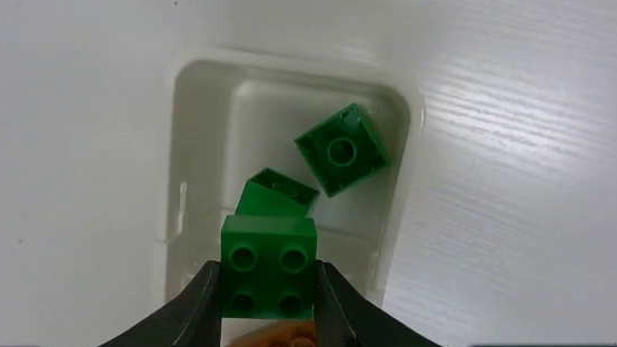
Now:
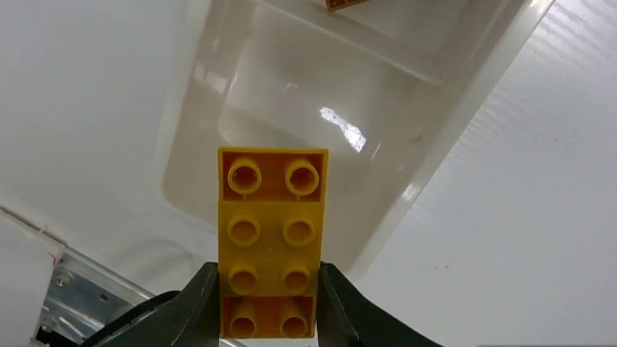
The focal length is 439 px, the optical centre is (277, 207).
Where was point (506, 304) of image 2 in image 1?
out of view
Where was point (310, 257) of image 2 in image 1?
moved
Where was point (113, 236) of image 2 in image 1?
out of view
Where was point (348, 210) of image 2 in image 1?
out of view
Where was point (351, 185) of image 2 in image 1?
out of view
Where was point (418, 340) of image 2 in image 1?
on the gripper
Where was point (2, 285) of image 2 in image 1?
out of view
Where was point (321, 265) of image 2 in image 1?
on the gripper
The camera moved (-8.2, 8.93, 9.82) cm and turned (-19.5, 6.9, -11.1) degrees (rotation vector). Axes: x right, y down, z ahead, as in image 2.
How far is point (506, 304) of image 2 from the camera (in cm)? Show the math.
In image 1: out of view, so can't triangulate
Estimated depth: about 25.1 cm
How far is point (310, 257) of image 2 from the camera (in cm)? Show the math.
In image 1: it moved, so can't triangulate
Estimated depth: about 13.3 cm
